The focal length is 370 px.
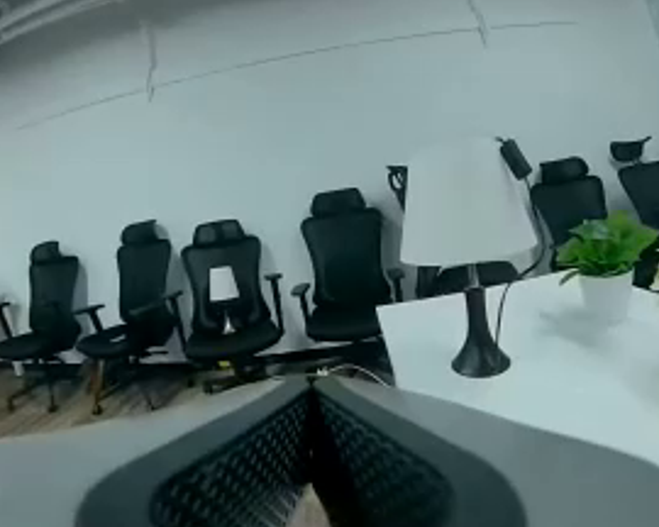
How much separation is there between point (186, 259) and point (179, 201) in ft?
1.49

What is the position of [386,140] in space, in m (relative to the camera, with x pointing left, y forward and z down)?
(-0.370, 2.237, -0.777)

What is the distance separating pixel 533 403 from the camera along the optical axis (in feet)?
1.44

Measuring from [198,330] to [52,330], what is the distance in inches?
46.23

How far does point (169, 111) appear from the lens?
2.26 metres

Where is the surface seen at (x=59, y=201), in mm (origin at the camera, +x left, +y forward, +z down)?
(2024, 2364, -406)

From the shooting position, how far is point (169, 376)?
2387 millimetres

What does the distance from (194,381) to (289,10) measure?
2563 millimetres

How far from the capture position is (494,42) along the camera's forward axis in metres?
2.11

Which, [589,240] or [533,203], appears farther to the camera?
[533,203]

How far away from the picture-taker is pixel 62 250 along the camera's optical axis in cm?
240.9

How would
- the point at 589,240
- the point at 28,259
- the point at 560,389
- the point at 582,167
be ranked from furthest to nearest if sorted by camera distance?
1. the point at 28,259
2. the point at 582,167
3. the point at 589,240
4. the point at 560,389

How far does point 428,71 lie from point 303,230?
1325 mm

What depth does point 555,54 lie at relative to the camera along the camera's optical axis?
2086 mm

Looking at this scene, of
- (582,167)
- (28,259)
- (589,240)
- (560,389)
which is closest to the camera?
(560,389)

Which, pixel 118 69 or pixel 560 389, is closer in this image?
pixel 560 389

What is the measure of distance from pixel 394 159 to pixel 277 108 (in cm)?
83.5

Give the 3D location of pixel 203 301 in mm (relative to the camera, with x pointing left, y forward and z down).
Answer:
(735, 2120, 234)

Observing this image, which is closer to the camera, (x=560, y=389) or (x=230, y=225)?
(x=560, y=389)

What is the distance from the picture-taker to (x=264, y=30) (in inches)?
85.26

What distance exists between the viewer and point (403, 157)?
2248mm

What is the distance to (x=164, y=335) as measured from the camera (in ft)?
7.09

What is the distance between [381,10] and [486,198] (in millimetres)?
2309
